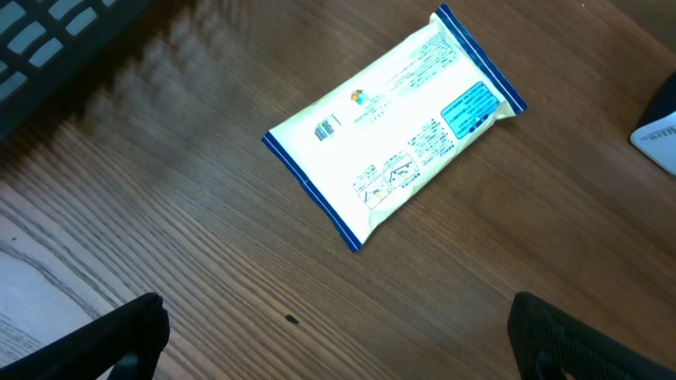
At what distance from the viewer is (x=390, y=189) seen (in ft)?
1.07

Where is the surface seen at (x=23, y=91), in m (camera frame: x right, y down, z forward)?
(-0.253, -0.081, 0.273)

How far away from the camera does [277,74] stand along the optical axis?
13.67 inches

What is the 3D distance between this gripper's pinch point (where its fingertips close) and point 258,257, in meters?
0.23

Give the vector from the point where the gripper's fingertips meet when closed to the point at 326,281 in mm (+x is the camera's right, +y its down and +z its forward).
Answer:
(-9, 51, 227)

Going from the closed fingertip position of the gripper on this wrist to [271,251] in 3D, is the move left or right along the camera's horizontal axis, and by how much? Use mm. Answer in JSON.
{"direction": "left", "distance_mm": 60}

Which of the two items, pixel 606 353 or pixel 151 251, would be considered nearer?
pixel 606 353

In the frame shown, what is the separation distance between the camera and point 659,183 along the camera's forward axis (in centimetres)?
39.5

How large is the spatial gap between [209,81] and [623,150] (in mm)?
467

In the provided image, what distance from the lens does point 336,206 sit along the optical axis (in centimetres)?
31.9

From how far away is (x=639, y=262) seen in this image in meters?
0.38

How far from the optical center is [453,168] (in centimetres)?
36.0

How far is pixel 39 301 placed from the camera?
0.936 feet

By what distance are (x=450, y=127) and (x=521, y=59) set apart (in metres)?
0.15

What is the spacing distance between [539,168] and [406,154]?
16.3cm

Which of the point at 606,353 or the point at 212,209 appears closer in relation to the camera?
the point at 606,353

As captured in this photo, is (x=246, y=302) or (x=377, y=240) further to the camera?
(x=377, y=240)

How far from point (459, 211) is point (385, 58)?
0.566 feet

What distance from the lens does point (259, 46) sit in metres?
0.35

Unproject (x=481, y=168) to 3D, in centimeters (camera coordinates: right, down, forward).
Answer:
(15.3, -2.4, 36.4)

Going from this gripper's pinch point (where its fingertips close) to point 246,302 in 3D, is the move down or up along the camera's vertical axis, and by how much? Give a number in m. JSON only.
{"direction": "down", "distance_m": 0.067}

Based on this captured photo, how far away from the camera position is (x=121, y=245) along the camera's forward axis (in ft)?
0.99

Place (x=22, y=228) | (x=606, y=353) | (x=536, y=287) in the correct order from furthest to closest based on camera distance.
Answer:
(x=536, y=287), (x=22, y=228), (x=606, y=353)

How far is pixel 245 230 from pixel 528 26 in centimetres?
39.7

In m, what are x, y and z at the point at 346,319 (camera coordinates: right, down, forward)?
(0.008, 0.120, 0.319)

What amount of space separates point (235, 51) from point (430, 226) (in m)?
0.27

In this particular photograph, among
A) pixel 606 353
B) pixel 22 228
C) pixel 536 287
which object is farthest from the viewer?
pixel 536 287
